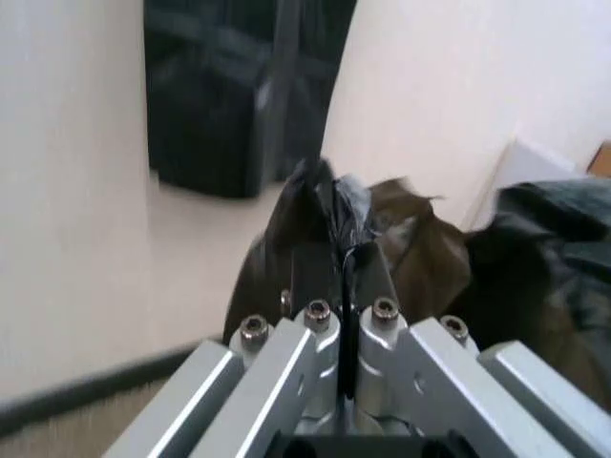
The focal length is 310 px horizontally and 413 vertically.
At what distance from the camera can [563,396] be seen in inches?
2.54

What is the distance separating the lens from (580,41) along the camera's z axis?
35.78 inches

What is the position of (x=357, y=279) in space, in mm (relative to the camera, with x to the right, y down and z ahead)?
(18, 13, 104)

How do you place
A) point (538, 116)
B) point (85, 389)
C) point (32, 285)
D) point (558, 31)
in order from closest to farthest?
point (32, 285) → point (85, 389) → point (558, 31) → point (538, 116)

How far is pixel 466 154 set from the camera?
0.84 m

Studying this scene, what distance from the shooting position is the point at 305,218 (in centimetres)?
12.6

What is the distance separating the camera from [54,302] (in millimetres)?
427

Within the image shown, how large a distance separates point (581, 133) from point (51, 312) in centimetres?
170.9

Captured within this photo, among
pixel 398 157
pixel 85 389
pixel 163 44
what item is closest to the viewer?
pixel 163 44

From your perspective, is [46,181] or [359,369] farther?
[46,181]

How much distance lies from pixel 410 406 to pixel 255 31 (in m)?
0.33

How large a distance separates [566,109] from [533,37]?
44.7cm

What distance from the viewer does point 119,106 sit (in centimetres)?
36.7

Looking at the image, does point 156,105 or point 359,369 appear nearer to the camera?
point 359,369

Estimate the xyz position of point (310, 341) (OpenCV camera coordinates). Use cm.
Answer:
(0.2, 2.2, 8.0)

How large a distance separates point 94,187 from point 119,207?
0.119 feet

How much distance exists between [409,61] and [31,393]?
758 millimetres

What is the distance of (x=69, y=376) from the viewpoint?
490mm

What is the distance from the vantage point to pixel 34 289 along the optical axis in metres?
0.41

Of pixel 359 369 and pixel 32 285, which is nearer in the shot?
pixel 359 369

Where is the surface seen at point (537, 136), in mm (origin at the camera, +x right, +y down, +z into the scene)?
(792, -236, 1049)

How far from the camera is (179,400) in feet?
0.22

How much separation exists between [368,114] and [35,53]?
483 mm
